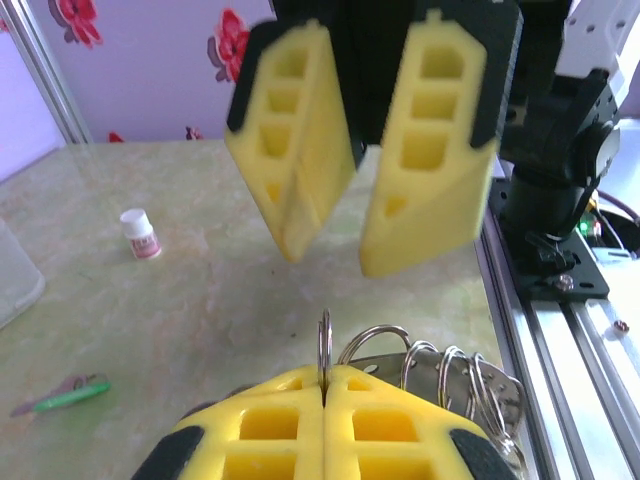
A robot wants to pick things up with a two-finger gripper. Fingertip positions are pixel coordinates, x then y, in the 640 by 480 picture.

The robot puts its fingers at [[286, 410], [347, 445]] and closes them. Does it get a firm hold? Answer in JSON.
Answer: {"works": false, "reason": "misses"}

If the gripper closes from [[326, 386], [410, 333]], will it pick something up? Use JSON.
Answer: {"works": true}

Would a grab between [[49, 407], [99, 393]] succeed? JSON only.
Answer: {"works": false, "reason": "too_narrow"}

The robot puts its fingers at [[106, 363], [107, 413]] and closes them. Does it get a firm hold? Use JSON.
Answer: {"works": false, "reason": "slips"}

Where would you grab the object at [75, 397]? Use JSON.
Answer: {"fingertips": [[71, 383], [78, 418]]}

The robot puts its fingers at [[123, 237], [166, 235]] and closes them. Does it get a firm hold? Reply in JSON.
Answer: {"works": true}

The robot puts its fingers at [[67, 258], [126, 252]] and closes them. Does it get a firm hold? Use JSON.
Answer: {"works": false, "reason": "finger_hits_object"}

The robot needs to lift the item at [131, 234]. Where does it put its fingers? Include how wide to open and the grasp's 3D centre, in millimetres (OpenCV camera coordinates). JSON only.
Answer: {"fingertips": [[123, 240], [162, 238]], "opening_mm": 45, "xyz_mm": [-191, 0, 422]}

